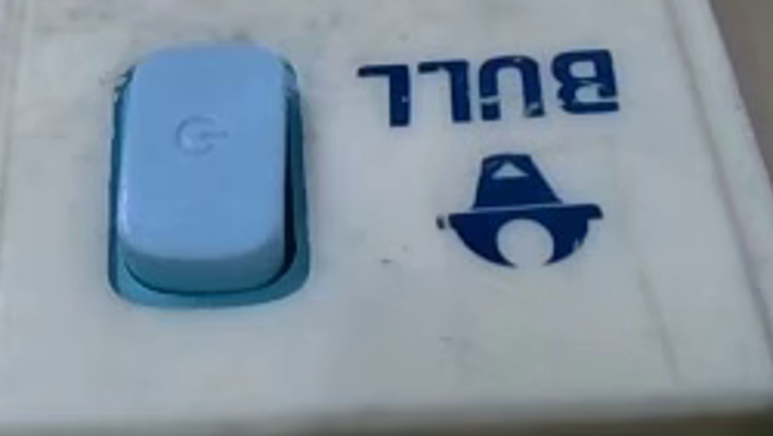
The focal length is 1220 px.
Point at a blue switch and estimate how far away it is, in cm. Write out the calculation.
Location: (202, 171)
Opposite edges: (109, 174), (304, 174)
Size in the image = 304 - 109 = 195 px
True size ≈ 1.2 cm
Depth = focal length × true size / size in the image = 1220 × 1.2 / 195 = 7.5 cm
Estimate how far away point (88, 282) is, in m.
0.074
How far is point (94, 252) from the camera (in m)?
0.076
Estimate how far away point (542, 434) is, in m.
0.070
